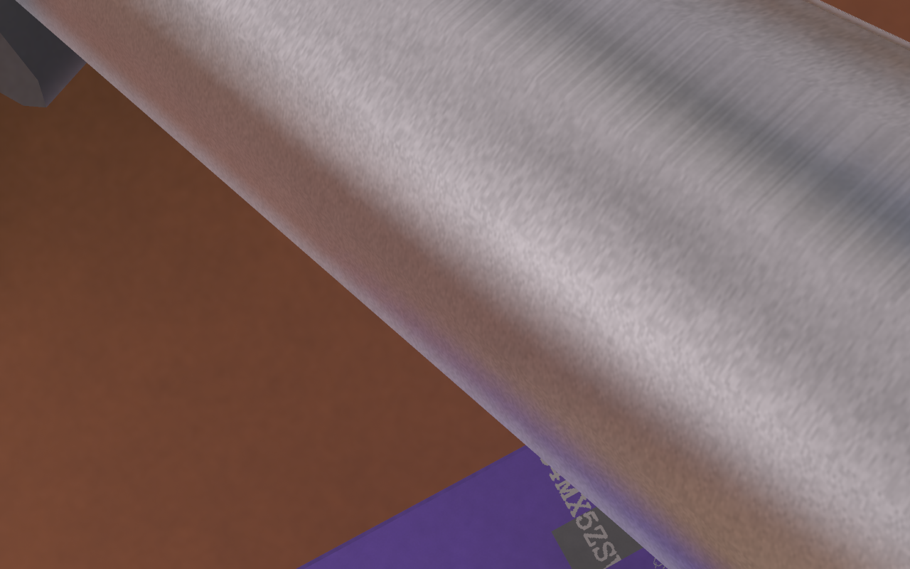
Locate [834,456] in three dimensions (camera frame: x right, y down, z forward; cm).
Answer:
(4.3, 1.9, 16.0)

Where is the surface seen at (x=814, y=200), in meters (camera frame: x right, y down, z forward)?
(0.043, -0.010, 0.172)

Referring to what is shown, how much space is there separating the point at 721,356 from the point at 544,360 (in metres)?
0.031

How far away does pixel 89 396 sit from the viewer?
1476 mm

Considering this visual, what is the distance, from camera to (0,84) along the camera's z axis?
40.1 centimetres

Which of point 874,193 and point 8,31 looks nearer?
point 874,193

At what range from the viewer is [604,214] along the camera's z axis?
0.187 metres

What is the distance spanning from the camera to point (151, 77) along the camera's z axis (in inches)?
10.73

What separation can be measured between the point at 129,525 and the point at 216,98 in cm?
125.0

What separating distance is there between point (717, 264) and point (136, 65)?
0.472ft

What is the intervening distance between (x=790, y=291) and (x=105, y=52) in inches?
6.76

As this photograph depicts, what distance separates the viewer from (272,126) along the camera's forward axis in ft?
0.785

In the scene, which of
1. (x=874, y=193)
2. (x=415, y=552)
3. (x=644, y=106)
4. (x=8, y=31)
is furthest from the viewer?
(x=415, y=552)

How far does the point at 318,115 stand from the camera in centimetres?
22.8

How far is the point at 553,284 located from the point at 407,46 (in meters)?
0.048

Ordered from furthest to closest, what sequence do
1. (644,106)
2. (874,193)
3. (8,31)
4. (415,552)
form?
(415,552) → (8,31) → (644,106) → (874,193)

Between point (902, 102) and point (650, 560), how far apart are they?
45.2cm

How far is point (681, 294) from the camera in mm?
177

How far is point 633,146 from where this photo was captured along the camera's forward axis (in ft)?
0.613

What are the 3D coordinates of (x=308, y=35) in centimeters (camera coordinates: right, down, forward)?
(-2.4, -4.0, 23.1)

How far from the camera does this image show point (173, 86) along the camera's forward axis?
26.4cm

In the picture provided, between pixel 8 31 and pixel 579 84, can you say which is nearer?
pixel 579 84
